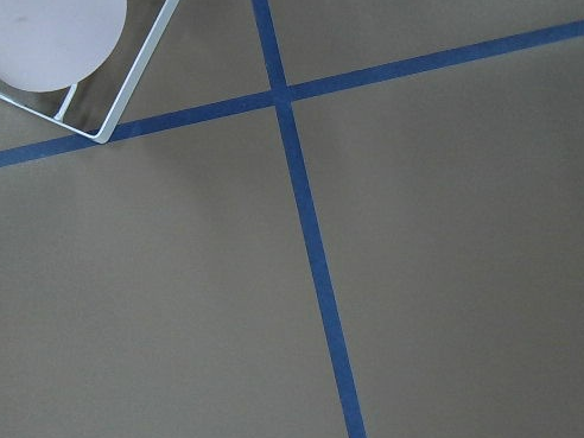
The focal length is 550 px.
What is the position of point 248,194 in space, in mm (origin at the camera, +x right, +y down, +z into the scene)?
(-26, -15, 332)

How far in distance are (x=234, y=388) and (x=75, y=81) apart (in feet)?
0.621

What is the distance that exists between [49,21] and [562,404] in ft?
1.066

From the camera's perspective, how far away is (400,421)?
1.046 ft

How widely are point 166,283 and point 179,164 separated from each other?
72mm

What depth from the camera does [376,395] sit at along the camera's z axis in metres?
0.320

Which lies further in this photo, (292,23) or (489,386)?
(292,23)

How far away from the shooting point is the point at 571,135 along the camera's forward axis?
1.081 ft

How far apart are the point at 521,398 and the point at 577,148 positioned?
14.9 centimetres

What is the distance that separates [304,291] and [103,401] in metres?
0.134

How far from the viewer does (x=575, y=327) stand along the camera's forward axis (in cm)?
32.0

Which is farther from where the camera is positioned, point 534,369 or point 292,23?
point 292,23

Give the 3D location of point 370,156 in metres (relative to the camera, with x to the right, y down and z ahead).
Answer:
(0.047, -0.038, 0.332)

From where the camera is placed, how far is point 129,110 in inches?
13.31

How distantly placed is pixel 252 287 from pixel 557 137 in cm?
20.2

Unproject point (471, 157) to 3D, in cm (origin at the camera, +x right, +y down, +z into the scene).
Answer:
(10.7, -3.7, 33.0)

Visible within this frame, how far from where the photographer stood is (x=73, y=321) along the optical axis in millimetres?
329

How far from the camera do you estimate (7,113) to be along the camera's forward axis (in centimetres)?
34.1

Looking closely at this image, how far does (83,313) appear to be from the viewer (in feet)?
1.079

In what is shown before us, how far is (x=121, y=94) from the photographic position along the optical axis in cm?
32.6
